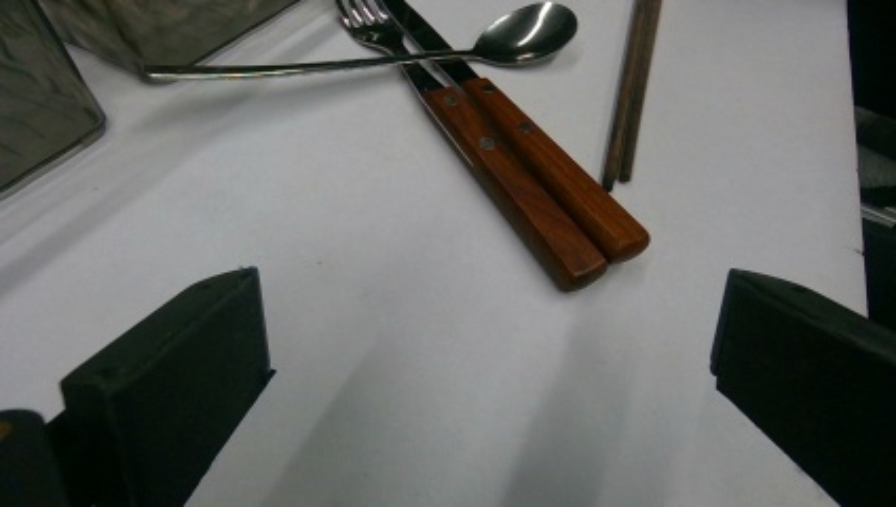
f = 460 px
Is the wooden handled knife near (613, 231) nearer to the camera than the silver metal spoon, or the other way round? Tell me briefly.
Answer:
The wooden handled knife sits closer.
